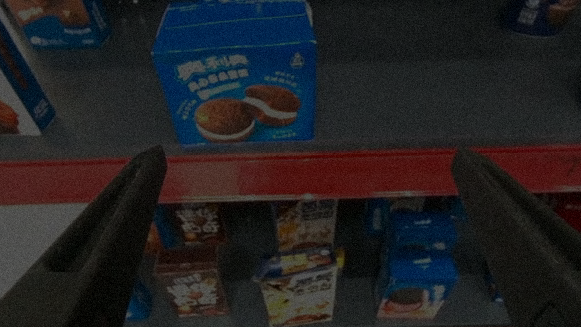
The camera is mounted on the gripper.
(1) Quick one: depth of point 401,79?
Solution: ~13.7 in
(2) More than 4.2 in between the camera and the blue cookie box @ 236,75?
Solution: Yep
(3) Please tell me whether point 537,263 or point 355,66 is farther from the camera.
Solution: Point 355,66
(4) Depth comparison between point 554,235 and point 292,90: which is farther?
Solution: Point 292,90
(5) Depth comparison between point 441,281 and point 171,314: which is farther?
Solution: Point 171,314
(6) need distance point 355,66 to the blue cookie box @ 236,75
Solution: ~6.3 in
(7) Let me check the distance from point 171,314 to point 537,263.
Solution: ~24.6 in
